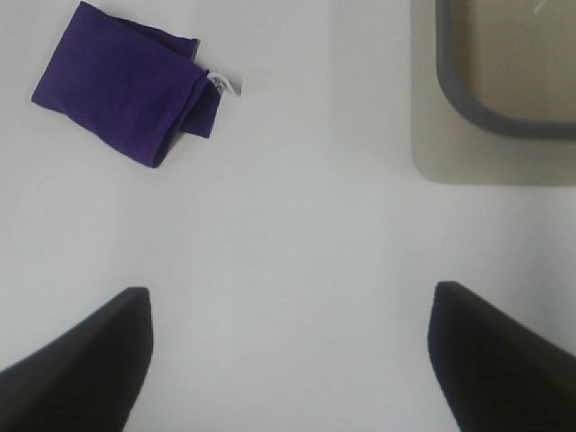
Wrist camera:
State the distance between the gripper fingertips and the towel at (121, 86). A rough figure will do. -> 44 cm.
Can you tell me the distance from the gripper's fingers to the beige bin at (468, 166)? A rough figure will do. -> 30 cm.
